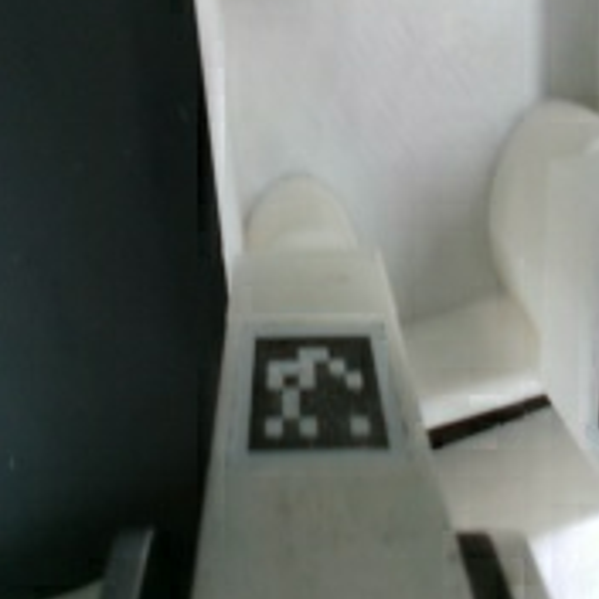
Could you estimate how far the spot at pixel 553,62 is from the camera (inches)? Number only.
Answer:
5.5
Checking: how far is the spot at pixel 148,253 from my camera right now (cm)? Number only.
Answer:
13.9
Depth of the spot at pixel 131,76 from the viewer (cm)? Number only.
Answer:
13.0
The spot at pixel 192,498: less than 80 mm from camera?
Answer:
No
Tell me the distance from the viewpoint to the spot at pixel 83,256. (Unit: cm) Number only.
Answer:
13.7
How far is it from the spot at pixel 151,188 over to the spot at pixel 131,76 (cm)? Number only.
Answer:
1.6
